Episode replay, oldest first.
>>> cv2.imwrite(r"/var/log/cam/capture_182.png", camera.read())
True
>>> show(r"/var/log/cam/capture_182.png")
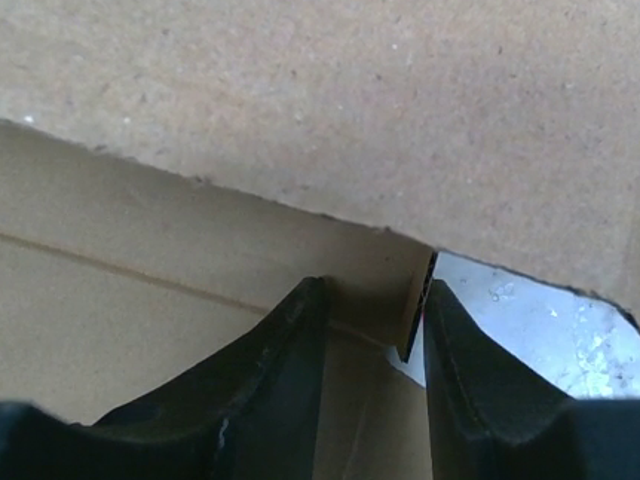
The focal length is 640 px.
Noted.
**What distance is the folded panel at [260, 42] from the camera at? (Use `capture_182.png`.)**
2.2 inches

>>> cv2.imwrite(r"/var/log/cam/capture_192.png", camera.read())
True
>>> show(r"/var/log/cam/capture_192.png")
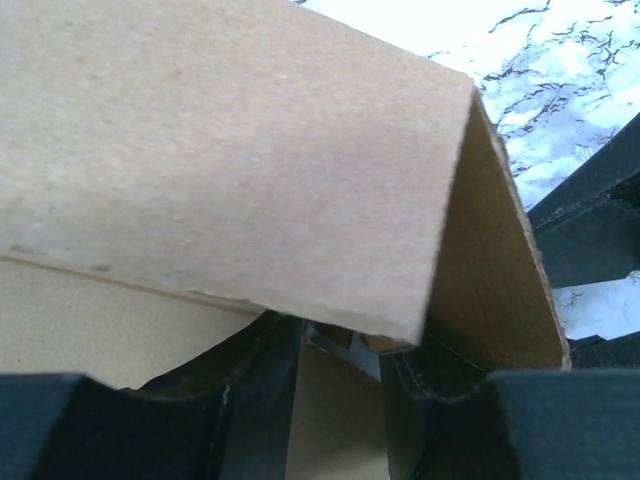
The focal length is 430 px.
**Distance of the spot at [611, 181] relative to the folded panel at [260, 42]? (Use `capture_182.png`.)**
1.3 inches

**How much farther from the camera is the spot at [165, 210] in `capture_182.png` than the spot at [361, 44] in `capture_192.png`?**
3.2 inches

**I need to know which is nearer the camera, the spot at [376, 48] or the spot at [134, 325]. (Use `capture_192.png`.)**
the spot at [376, 48]

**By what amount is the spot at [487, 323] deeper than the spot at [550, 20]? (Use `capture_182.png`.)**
3.9 inches

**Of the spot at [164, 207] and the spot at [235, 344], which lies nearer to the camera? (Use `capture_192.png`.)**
the spot at [164, 207]

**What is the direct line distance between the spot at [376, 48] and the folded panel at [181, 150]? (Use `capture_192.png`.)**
1.4 inches

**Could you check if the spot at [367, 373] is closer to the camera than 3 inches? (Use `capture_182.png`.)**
nope

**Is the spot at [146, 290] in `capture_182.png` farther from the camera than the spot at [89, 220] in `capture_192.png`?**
yep

